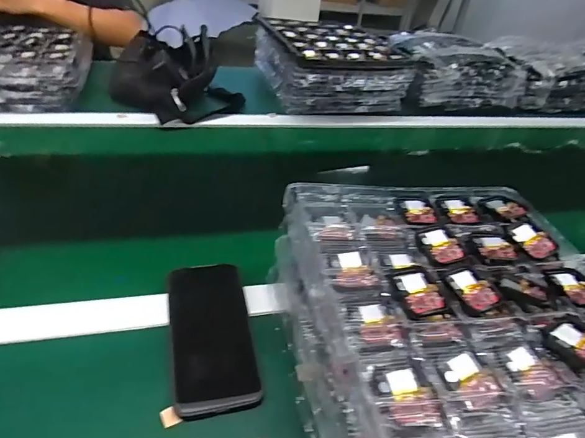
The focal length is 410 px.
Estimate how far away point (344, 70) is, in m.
0.857
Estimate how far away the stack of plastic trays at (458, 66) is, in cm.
100.4
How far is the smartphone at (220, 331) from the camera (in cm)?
39.1
